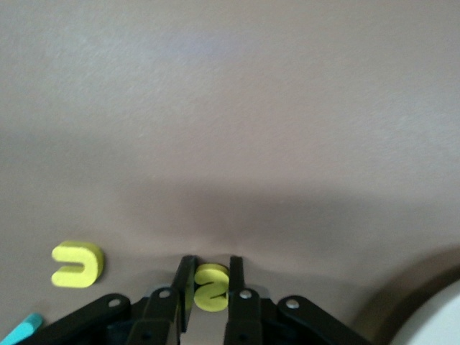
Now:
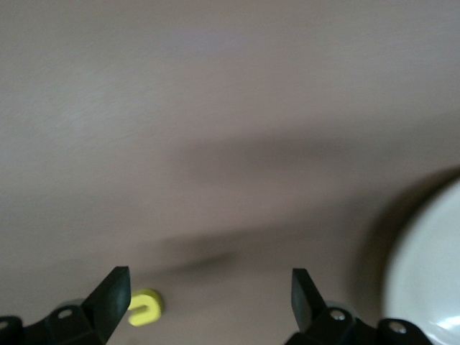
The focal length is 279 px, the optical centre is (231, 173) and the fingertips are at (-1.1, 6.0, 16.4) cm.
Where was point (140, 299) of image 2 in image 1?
[79, 254]
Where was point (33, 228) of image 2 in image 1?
out of view
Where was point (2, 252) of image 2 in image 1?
out of view
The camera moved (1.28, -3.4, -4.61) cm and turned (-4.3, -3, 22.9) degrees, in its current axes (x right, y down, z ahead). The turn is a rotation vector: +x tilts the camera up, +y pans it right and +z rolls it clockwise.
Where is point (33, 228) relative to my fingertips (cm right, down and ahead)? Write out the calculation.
Same point in image 1: out of view, so can't triangulate
Depth ≈ 19.7 cm
Right of the camera ≈ -14.2 cm
Down from the camera ≈ 3.9 cm
From the fingertips = (right, down, depth) − fingertips = (-14.2, 3.9, 19.7) − (-1.1, 6.0, 16.4) = (-13.1, -2.1, 3.3) cm
Between the fingers? no
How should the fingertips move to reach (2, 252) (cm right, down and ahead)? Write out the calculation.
Same point in image 1: out of view, so can't triangulate
Depth ≈ 19.9 cm
Right of the camera ≈ -16.5 cm
Down from the camera ≈ 5.7 cm
From the fingertips = (right, down, depth) − fingertips = (-16.5, 5.7, 19.9) − (-1.1, 6.0, 16.4) = (-15.4, -0.3, 3.5) cm
Between the fingers? no
